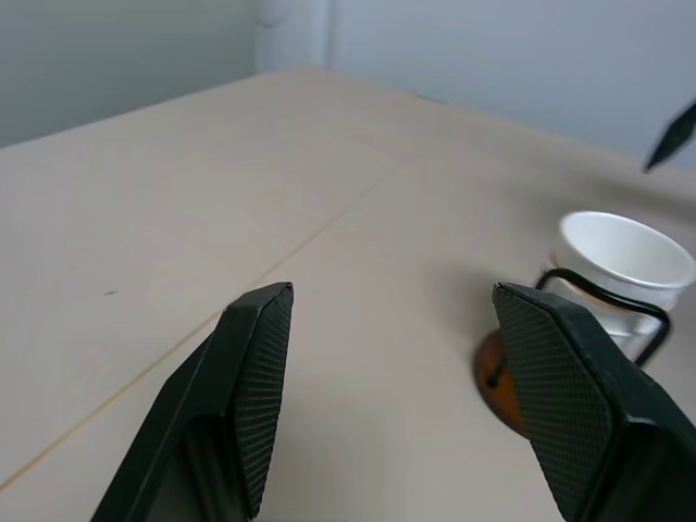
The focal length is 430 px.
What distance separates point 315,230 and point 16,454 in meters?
0.31

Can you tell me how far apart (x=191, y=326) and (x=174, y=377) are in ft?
1.00

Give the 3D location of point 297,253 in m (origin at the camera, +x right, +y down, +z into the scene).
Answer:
(-0.052, -0.012, 0.432)

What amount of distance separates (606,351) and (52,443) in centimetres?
32.5

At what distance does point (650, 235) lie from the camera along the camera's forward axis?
0.919 feet

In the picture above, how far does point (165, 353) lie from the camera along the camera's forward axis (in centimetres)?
33.0

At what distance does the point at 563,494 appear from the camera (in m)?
0.07

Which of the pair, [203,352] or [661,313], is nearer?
[203,352]

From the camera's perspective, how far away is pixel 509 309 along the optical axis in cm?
9.7

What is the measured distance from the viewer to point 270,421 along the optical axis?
7.7 cm

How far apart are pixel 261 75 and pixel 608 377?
975 mm

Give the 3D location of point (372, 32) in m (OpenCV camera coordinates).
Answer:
(0.052, -0.530, 0.957)

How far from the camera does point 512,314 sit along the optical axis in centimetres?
9.5

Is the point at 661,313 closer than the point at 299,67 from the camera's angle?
Yes

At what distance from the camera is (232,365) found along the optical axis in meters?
0.07

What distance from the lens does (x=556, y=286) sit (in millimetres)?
267

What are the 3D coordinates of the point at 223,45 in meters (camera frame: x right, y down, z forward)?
(-0.276, -0.484, 0.923)

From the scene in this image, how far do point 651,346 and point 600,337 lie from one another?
222mm

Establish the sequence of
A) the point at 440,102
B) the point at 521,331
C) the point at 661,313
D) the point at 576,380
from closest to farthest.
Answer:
the point at 576,380
the point at 521,331
the point at 661,313
the point at 440,102

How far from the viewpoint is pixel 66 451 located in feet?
0.88

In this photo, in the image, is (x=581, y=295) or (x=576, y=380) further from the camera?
(x=581, y=295)

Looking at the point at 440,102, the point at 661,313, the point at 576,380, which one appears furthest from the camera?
the point at 440,102

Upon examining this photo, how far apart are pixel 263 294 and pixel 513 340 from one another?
56 mm
